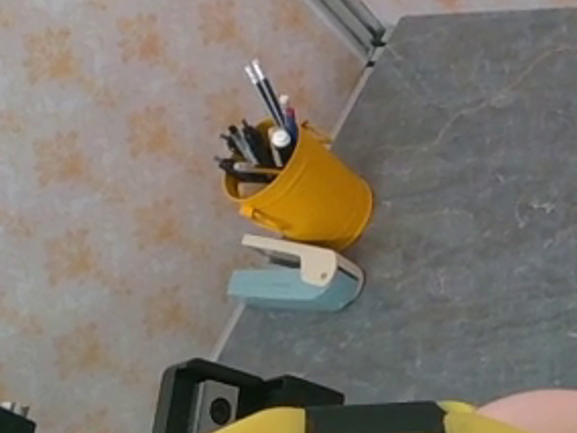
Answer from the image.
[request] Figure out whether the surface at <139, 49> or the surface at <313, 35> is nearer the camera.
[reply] It looks like the surface at <139, 49> is nearer.
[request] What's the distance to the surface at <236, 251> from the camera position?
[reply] Maybe 35.9 in.
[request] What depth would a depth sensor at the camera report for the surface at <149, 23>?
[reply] Looks like 31.7 in.
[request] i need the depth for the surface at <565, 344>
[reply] Estimated at 22.3 in.
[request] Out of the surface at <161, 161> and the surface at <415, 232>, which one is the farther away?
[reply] Probably the surface at <161, 161>.
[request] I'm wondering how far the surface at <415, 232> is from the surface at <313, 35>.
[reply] It comes to 12.9 in.
